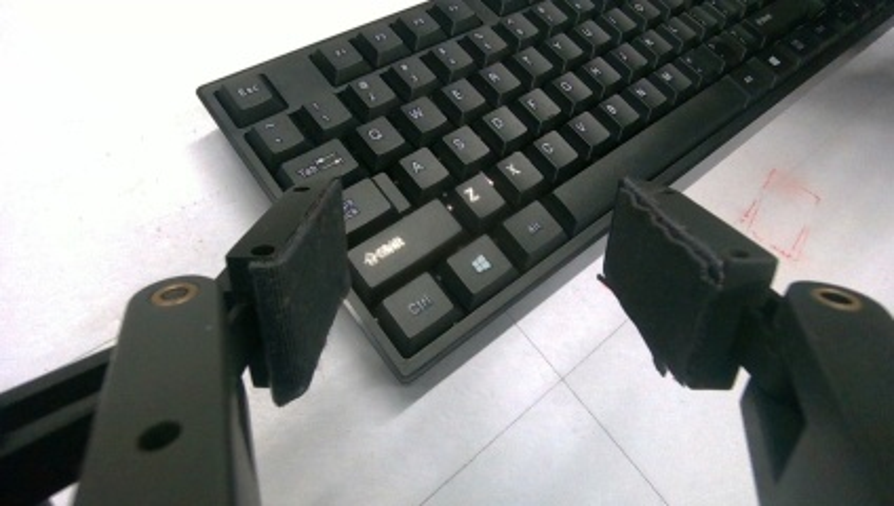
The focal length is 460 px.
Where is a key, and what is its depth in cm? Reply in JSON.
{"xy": [405, 247], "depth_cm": 14.3}
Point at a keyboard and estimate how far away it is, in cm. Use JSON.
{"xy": [479, 108], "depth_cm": 17.3}
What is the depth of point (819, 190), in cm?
20.9
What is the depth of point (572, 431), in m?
0.142
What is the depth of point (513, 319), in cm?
15.6
